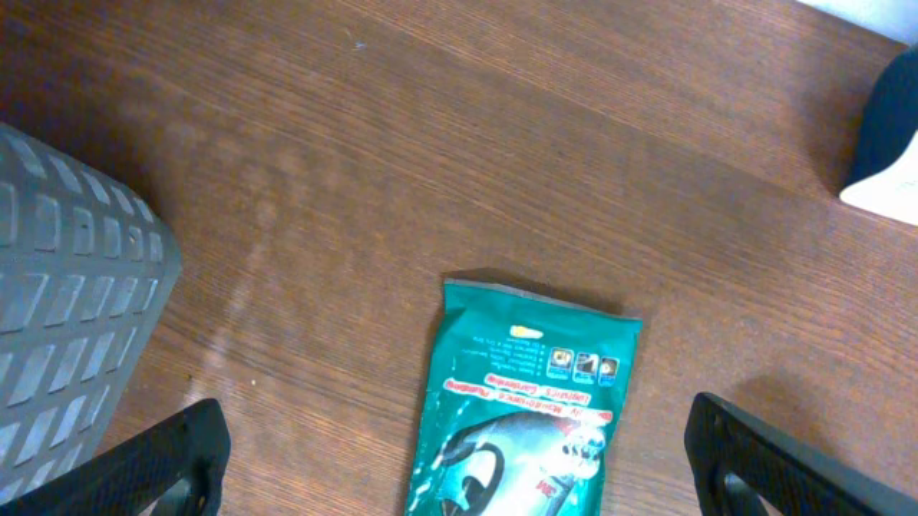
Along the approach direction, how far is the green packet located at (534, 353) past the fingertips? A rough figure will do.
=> approximately 7 in
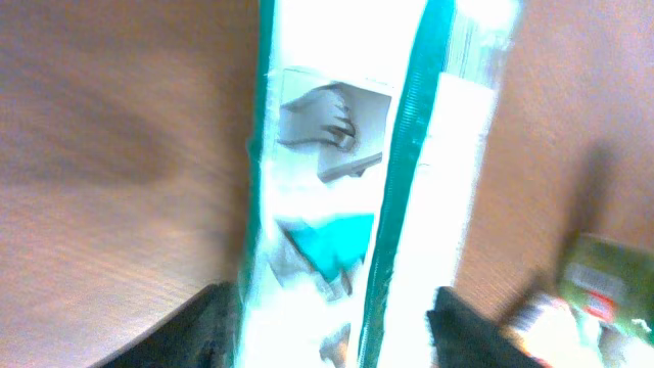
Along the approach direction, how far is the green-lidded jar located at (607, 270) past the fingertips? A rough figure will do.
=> approximately 5 in
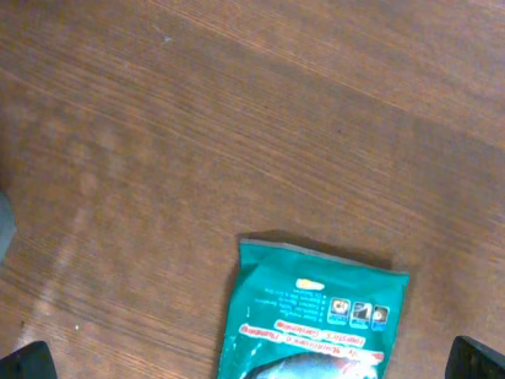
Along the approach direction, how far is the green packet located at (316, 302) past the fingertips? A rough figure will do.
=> approximately 7 in
